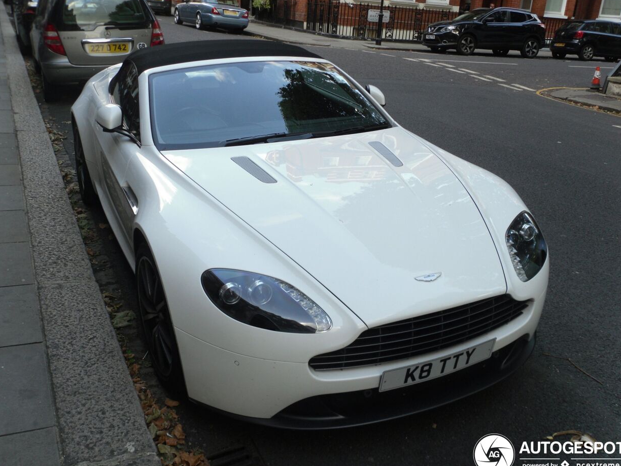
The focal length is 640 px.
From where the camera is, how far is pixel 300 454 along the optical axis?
2.76 m

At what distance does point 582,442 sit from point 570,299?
1.47 m

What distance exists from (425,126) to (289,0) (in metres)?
23.1

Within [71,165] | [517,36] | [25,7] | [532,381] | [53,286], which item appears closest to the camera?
[532,381]

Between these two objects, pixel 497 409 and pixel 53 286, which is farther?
pixel 53 286

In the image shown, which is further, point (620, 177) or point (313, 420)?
point (620, 177)

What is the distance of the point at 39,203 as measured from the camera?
5430 millimetres

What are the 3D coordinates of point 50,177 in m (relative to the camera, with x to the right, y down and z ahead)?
(-2.47, -0.52, 6.09)

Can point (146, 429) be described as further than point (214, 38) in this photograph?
No

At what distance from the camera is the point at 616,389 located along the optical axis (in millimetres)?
3233

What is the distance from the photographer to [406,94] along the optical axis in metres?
11.9

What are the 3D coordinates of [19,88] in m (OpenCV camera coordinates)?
(-4.87, -2.42, 10.73)

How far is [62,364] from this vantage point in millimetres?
3219

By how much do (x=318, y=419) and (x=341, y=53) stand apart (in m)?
18.1

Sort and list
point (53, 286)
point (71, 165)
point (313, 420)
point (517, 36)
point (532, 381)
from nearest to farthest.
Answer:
1. point (313, 420)
2. point (532, 381)
3. point (53, 286)
4. point (71, 165)
5. point (517, 36)

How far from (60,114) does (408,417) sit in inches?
317

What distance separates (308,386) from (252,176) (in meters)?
1.26

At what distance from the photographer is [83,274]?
4225 millimetres

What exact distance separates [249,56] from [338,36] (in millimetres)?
23105

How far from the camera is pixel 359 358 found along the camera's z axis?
8.38ft

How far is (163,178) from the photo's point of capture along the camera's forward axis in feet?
11.2

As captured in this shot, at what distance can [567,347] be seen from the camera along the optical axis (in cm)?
360

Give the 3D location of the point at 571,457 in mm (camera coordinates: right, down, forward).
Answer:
(1127, 967, 2779)
